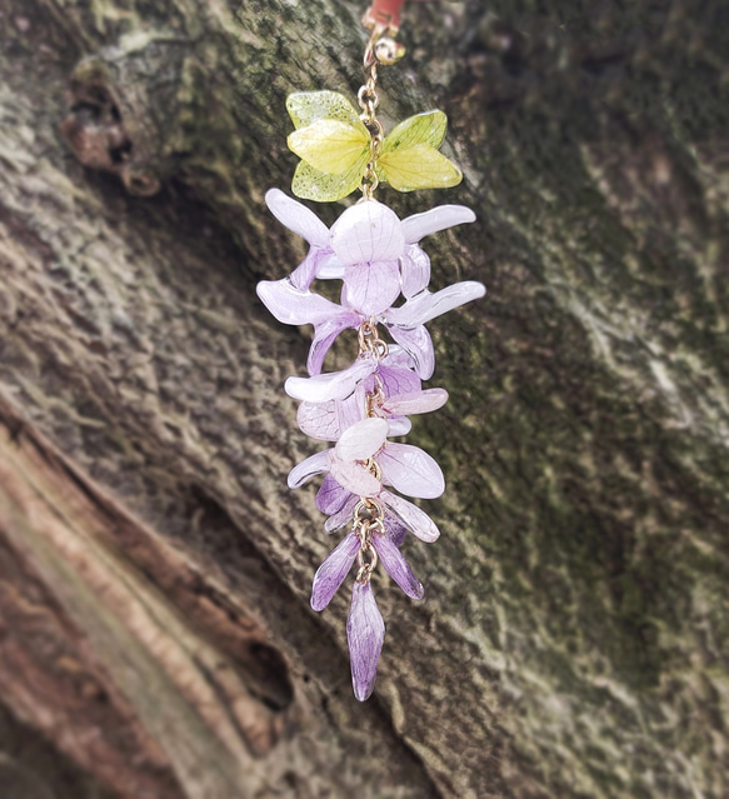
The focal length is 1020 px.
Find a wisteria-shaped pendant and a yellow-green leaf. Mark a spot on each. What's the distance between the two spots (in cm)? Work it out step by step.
Wisteria-shaped pendant: pixel (378, 360), depth: about 12.9 cm
Yellow-green leaf: pixel (418, 169), depth: about 12.7 cm
Gap across the image: about 2.4 cm
Depth gap = 12.9 - 12.7 = 0.2 cm
Straight-line distance = sqrt(gap across the image^2 + depth gap^2) = sqrt(2.4^2 + 0.2^2) = 2.4 cm
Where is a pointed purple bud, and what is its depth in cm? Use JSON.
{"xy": [364, 639], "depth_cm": 12.9}
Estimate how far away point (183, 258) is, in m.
0.165
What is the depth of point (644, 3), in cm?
16.1
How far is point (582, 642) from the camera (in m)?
0.162
